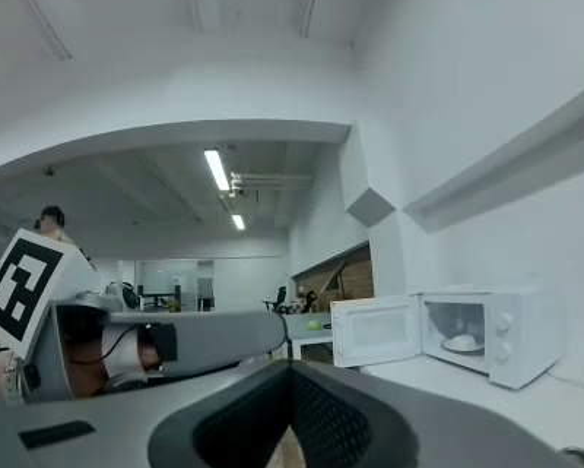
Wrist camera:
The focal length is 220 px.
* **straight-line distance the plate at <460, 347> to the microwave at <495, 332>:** 20.8 centimetres
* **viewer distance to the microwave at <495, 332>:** 41.7 centimetres
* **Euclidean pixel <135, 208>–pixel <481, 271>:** 675.9 centimetres
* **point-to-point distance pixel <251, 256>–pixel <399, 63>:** 510.6 centimetres
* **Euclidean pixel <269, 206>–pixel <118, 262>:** 447.7 centimetres
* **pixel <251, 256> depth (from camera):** 563.6 centimetres
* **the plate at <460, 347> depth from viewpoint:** 57.8 centimetres
